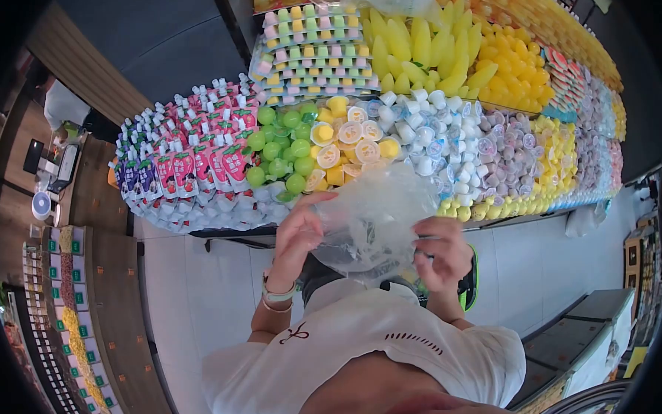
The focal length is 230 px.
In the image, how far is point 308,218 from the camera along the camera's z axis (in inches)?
11.37

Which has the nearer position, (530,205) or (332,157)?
(332,157)

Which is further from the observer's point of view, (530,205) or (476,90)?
(530,205)

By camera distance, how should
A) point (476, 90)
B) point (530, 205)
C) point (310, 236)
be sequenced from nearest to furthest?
point (310, 236) < point (476, 90) < point (530, 205)

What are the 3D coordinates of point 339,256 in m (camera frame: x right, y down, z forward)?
(0.010, 0.064, 0.291)

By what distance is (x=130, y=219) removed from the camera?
5.045 feet

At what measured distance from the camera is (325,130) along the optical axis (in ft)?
1.635

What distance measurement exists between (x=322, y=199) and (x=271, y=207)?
26.6cm

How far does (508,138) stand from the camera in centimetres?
50.4

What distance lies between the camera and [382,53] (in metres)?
0.410

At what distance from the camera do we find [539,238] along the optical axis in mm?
1404

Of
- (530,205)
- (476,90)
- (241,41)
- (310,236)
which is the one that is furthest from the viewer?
(530,205)

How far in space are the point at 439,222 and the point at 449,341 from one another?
0.155 m

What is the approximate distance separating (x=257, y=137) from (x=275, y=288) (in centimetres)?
33.9

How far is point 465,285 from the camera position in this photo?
0.531 m

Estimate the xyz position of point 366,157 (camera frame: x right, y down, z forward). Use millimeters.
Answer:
(81, -113, 506)

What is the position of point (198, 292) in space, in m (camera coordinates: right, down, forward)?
(-0.979, 0.634, 1.392)

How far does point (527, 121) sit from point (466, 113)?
30.0cm

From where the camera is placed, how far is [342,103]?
503 mm

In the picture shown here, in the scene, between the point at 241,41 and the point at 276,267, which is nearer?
the point at 276,267

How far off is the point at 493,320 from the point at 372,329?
1710 millimetres

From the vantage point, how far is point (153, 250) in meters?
1.482

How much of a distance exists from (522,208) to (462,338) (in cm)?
66.3
